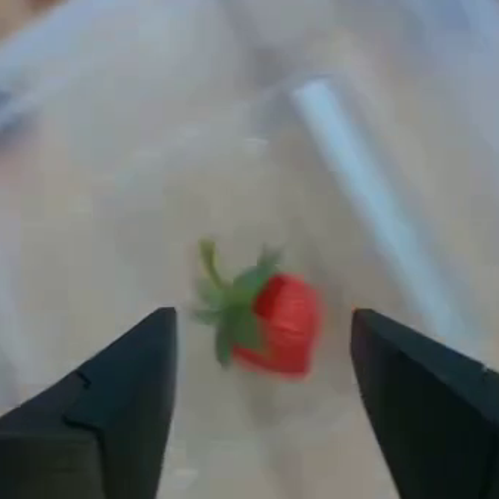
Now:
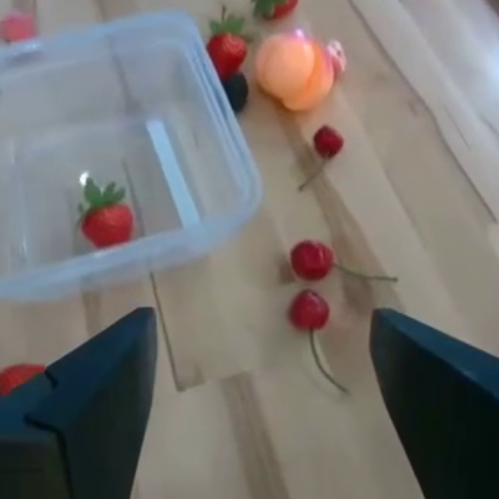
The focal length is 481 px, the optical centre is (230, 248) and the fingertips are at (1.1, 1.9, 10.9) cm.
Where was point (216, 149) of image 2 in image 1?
[455, 128]
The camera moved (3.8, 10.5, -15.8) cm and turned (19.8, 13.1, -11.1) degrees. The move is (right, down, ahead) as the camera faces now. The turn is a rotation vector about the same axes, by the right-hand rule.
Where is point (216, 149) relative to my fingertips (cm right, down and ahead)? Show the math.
Same point in image 1: (455, 128)
Lens distortion: small
Without the rotation = (455, 128) rotated by (-19.8, -13.1, 11.1) degrees = (332, 330)
Disparity in y = 330 - 149 = 181 px
Pixels from centre = 330 - 248 = 82 px
Depth = (focal length * move down - pixels from centre * move ahead) / disparity = (481 * 10.5 - 82 * (-15.8)) / 181 = (5050.5 - (-1295.6)) / 181 = 6346.1 / 181 = 35.1 cm
Right of the camera = (x - centre x) * depth / focal length = (216 - 230) * 35.1 / 481 = -1.0 cm
Down from the camera = (y - centre y) * depth / focal length = (149 - 248) * 35.1 / 481 = -7.2 cm
From the fingertips = (right, down, depth) - fingertips = (-1.0, -7.2, 35.1) - (1.1, 1.9, 10.9) = (-2.1, -9.1, 24.2) cm
Would the fingertips close on that exact spot? no
